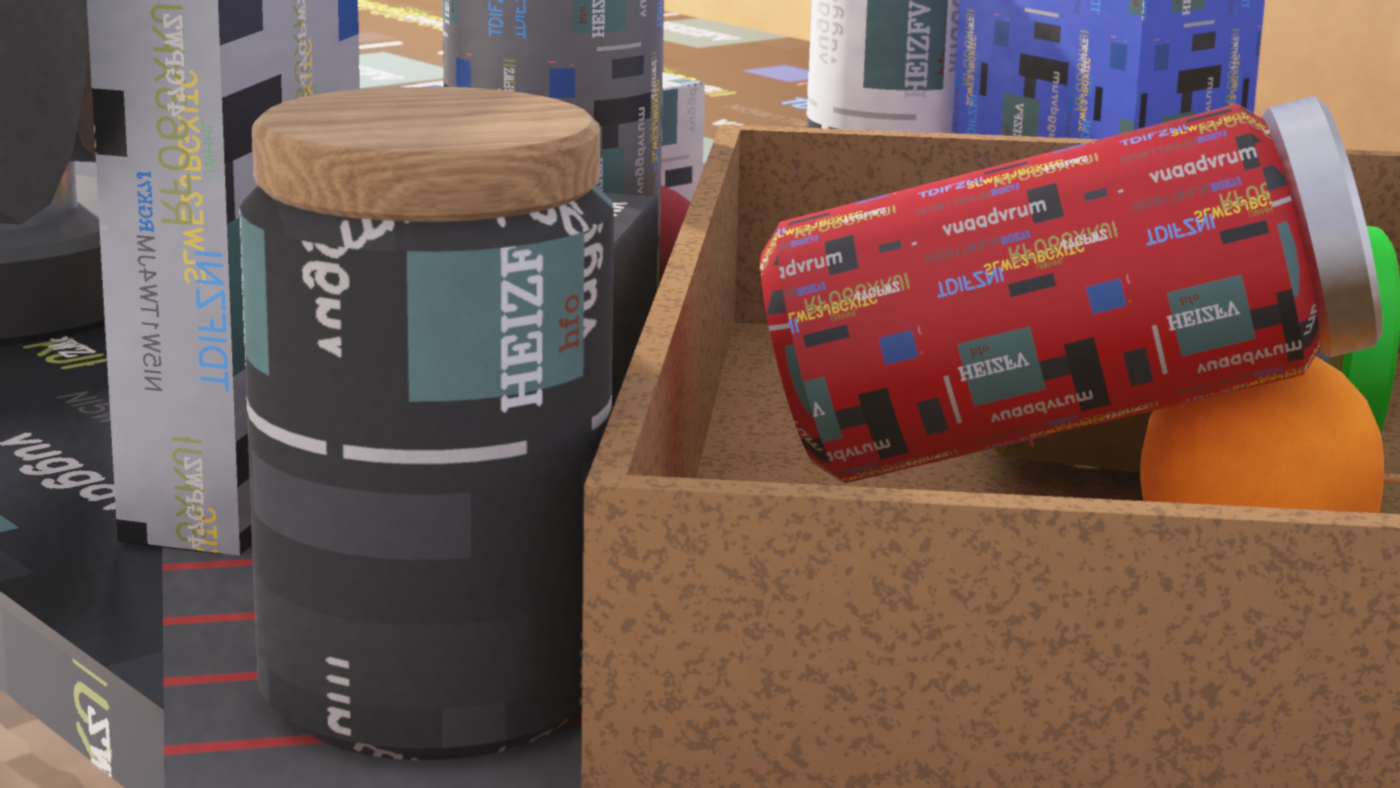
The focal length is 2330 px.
### How far is the jar seen at x=424, y=412 from me, looking through this camera?
~49.5cm

### Along the camera's depth axis, how much farther is the spot at pixel x=182, y=299 than the spot at pixel x=1192, y=643?
~13.6cm

### Estimate the real-world distance between the spot at pixel x=995, y=6 and the spot at pixel x=1174, y=292.
~36.1cm

### What depth does the camera see the spot at pixel x=995, y=6 at?
~89.0cm

### quick q: the spot at pixel x=1133, y=650 under 40cm from the cam? True or false?
False

### Distance of the spot at pixel x=520, y=698 from camera < 100cm? True or false?
True

### So how far away from us is the spot at pixel x=1258, y=350 in this picture?
~55.9cm

### Is the separation between the spot at pixel x=1174, y=292 and the camera under 40cm? True or false?
False

